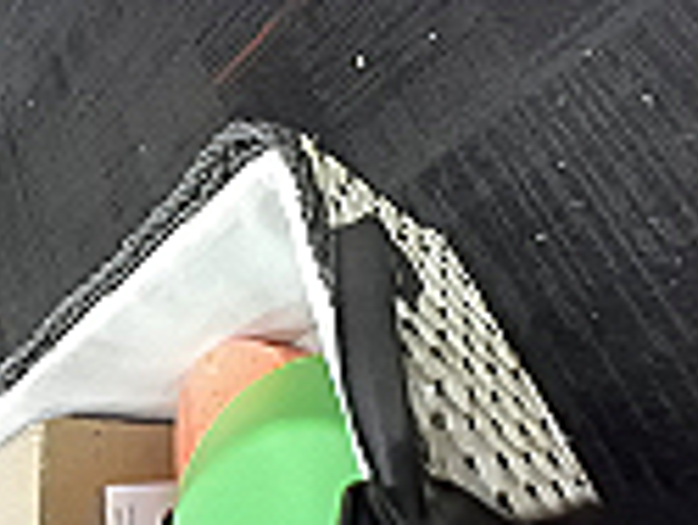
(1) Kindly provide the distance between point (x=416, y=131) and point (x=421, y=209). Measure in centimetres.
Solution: 7.0 cm
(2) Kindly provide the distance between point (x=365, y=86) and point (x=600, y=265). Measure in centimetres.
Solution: 25.8 cm
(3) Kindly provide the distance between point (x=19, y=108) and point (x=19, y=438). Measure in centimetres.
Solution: 73.8 cm
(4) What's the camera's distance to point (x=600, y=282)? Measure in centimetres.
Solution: 36.2 cm
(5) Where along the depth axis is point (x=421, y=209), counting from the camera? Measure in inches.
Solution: 17.1 in
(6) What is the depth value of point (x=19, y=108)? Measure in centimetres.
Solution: 83.2 cm
